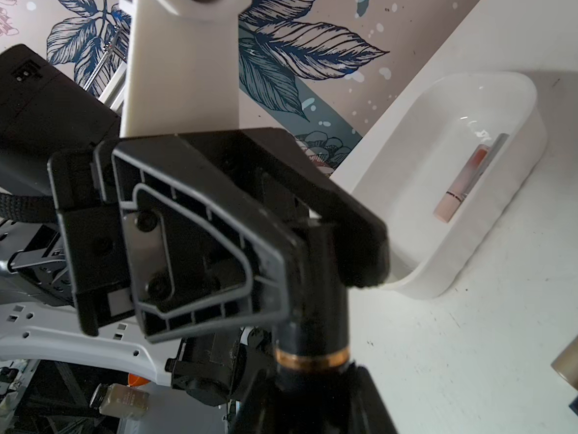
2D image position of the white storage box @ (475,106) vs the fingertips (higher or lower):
Higher.
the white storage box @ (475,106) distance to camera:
16.1 in.
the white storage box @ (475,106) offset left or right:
Right by 8.0 in.
